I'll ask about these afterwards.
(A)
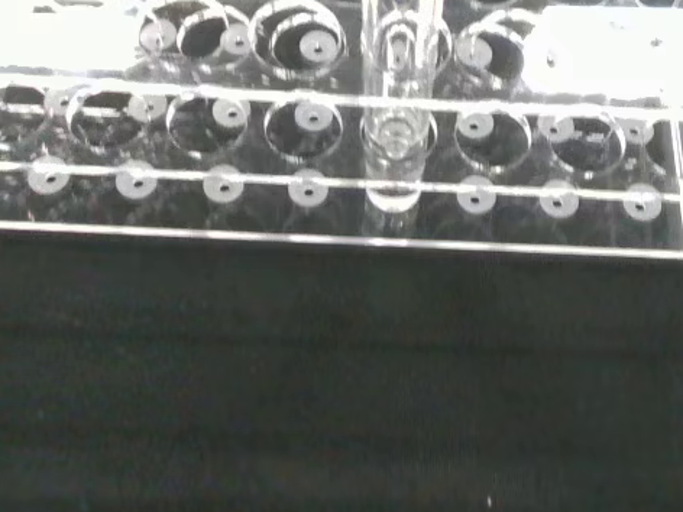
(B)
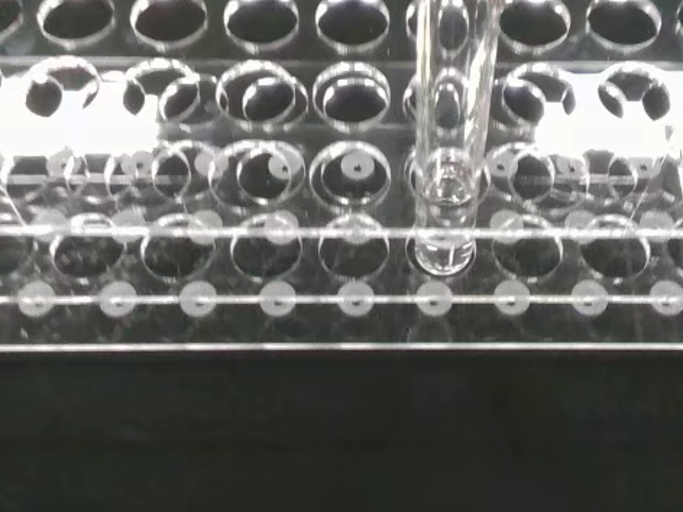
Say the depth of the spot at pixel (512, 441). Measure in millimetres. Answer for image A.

It's roughly 224mm from the lens.

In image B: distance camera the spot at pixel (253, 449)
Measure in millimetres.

251mm.

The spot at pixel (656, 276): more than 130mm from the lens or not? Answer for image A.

yes

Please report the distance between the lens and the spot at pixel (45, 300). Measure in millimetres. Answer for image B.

Depth: 243mm.

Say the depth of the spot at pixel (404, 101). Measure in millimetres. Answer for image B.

Estimated at 230mm.

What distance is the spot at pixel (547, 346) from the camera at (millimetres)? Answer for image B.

Maybe 263mm.

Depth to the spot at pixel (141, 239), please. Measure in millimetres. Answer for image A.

248mm.

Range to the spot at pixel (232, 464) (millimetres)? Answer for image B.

Somewhere near 249mm.

